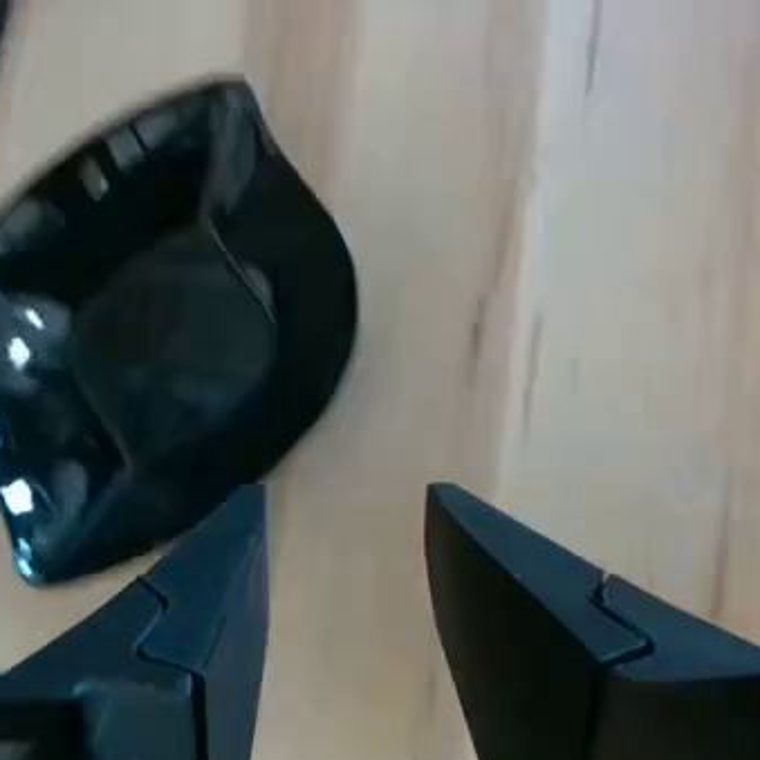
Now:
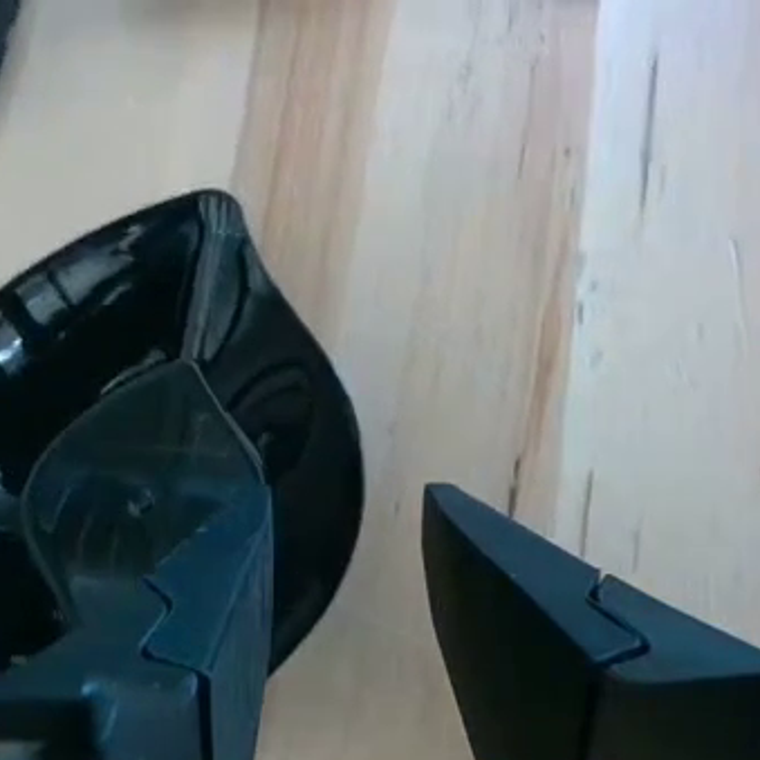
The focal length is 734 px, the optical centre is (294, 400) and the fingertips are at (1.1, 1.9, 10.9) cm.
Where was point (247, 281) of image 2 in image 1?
[260, 160]
